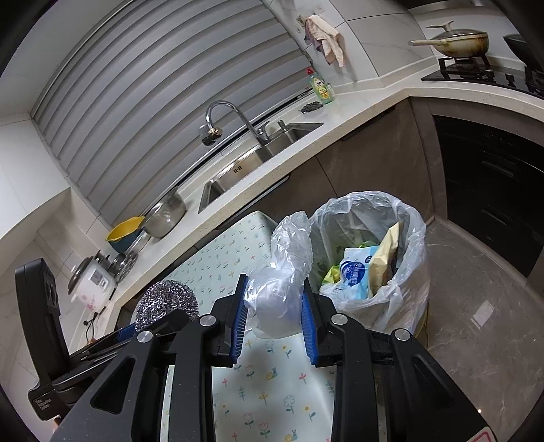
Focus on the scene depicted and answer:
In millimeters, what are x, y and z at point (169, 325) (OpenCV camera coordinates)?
(-83, 77, 141)

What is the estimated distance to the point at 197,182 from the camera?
3.698 feet

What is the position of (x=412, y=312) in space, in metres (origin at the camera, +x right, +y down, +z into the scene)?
(0.218, 0.132, 0.258)

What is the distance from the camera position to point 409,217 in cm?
29.3

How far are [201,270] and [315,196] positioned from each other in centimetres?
44.4

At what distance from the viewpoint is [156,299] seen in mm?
176

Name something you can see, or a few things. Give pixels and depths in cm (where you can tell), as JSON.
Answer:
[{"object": "crumpled clear plastic bag", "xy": [282, 272]}, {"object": "yellowish paper packet", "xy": [384, 258], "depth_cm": 28.1}, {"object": "blue-and-white wrapper", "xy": [355, 272], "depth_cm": 37.3}, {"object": "grey marbled floor", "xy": [476, 289]}]

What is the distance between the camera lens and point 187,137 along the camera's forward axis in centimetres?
104.8

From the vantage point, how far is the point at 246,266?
0.461 m

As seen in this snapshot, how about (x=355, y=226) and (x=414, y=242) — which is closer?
(x=414, y=242)

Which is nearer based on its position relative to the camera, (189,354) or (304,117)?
(189,354)

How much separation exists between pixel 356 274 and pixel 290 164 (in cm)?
39.9

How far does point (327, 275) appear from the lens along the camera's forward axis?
0.462m

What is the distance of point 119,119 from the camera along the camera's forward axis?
86.0 centimetres

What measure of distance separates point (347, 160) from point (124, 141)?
119.8 centimetres

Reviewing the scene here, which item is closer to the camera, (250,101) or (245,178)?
(245,178)

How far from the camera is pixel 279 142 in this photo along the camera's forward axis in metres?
1.019

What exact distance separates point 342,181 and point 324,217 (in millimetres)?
345
